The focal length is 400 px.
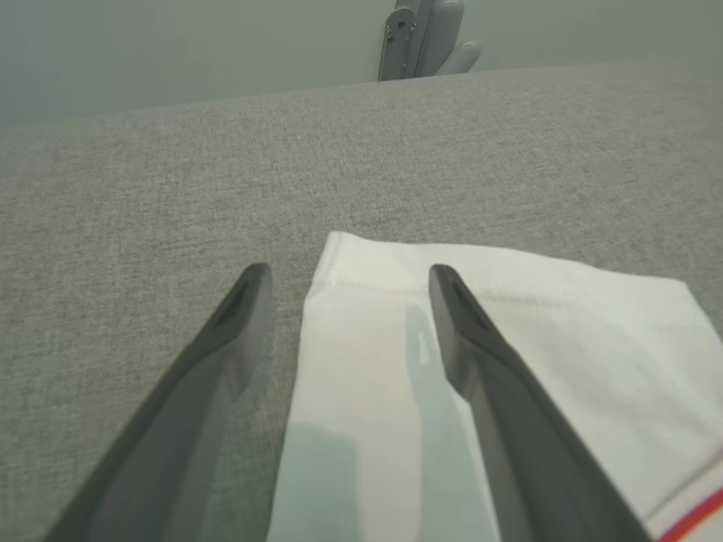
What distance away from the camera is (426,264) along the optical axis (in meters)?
0.127

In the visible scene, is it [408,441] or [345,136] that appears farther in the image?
[345,136]

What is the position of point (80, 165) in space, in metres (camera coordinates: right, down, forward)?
(-0.101, -0.038, 0.133)

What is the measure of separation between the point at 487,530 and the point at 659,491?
49 mm

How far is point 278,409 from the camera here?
0.103m

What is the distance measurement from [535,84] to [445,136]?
0.218 feet

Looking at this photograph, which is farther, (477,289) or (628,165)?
(628,165)

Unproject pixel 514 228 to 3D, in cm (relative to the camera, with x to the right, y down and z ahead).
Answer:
(5.1, -1.4, 13.6)

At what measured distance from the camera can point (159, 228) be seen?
0.401 feet

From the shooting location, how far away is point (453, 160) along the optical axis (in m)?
0.149

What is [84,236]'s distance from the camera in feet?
0.388

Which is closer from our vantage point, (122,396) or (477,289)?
(122,396)

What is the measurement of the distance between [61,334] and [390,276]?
96 millimetres

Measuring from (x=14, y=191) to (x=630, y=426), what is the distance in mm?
206

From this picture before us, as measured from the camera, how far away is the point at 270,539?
9.1cm

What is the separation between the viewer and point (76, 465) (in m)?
0.091

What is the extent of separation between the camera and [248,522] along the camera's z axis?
0.300 feet
